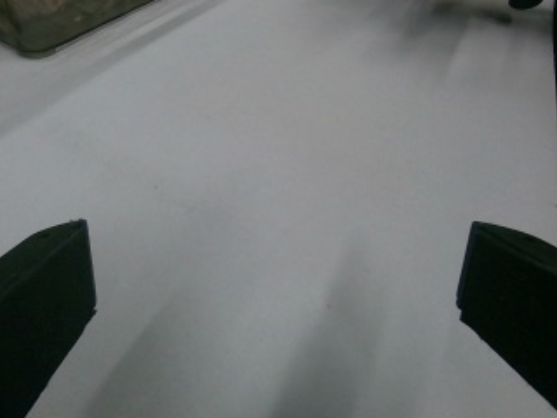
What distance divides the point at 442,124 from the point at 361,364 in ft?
0.506

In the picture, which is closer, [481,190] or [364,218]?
[364,218]

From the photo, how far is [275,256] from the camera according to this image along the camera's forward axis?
5.65 inches

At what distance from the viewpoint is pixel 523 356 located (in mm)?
77

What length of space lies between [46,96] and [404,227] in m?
0.174

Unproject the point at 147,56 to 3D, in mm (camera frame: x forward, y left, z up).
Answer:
(203, 73, 85)

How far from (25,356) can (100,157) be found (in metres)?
0.109

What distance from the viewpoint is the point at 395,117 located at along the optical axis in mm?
218

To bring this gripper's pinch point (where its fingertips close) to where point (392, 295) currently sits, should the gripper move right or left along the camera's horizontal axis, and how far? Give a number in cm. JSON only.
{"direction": "right", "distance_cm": 4.4}

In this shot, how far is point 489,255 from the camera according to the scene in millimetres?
82

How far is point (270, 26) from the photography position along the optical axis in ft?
0.834

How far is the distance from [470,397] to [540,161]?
6.00 inches

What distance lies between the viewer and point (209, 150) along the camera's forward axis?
0.558ft

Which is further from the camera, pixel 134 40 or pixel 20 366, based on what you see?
pixel 134 40

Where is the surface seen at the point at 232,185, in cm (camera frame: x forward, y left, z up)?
(16.0, 2.0, 1.0)

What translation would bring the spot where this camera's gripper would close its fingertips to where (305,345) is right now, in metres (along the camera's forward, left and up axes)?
(0.011, -0.010, -0.037)

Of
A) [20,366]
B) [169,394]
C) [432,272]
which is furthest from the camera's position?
[432,272]

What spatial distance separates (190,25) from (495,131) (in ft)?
0.637

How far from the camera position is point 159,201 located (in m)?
0.147

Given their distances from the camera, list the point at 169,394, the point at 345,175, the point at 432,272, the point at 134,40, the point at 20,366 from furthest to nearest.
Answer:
the point at 134,40 → the point at 345,175 → the point at 432,272 → the point at 169,394 → the point at 20,366

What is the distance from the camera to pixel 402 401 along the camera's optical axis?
122 millimetres

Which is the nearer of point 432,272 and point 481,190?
point 432,272

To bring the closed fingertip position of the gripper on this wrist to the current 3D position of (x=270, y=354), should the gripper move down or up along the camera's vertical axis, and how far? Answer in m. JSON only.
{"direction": "down", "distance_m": 0.039}

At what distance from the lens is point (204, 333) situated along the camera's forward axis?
0.119 metres

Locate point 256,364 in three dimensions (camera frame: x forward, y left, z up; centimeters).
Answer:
(11.7, 0.7, -4.9)

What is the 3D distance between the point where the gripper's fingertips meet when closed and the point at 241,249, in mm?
32

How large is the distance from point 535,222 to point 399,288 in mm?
89
